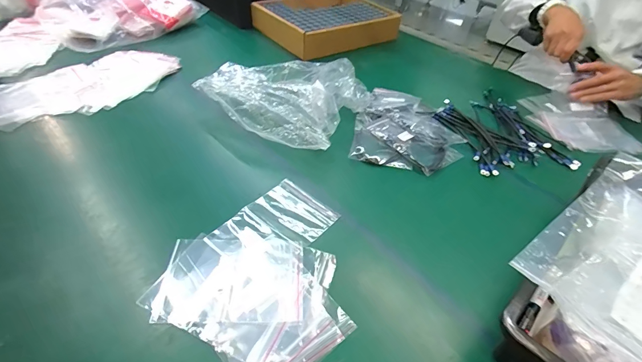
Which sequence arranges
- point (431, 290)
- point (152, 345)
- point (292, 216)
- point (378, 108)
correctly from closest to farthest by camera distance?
point (152, 345), point (431, 290), point (292, 216), point (378, 108)

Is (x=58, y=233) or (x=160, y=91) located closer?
(x=58, y=233)

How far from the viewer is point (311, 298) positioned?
0.42 metres

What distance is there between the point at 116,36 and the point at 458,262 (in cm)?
100.2

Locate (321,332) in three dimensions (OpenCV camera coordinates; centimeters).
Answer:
(0.1, 17.6, 39.1)

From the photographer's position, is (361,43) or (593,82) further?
(361,43)

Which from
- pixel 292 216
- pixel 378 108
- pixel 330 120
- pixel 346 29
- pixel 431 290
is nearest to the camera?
pixel 431 290

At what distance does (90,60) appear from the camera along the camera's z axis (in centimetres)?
90.4

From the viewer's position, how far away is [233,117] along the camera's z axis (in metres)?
0.67

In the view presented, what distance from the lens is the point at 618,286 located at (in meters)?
0.38

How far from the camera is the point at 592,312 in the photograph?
1.094ft

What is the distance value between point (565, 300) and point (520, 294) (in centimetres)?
3.9

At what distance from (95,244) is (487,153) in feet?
2.26

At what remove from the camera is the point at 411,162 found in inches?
24.86

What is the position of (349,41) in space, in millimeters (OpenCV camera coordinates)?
(86, -417, 1012)

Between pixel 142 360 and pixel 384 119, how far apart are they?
57.6 centimetres

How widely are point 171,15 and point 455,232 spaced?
1.06m

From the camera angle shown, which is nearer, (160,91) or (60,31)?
(160,91)

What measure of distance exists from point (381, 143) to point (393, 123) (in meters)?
0.07

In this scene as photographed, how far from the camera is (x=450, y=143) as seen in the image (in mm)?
683

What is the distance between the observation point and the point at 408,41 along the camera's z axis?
1.09 meters

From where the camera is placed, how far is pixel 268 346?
375 mm

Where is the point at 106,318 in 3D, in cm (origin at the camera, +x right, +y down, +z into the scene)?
(-24.4, 15.6, 38.4)
